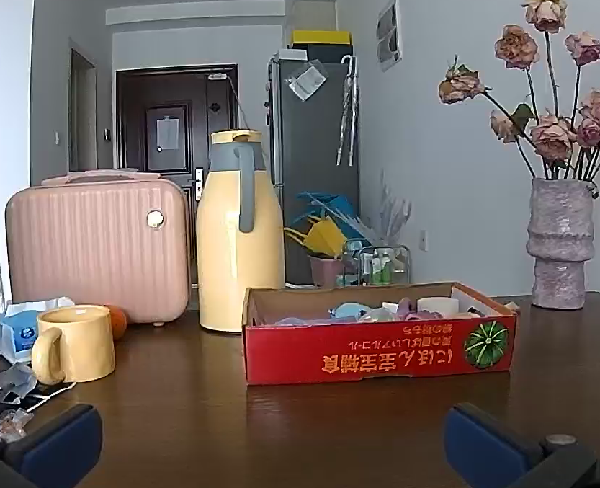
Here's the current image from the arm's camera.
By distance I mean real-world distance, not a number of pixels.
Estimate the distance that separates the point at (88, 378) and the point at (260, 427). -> 0.244 meters
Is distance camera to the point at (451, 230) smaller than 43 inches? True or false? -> false
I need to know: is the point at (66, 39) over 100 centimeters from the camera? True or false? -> true
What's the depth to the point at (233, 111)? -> 5.083 meters
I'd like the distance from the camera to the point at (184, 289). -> 0.849 meters
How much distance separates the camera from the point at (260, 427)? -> 0.487 meters
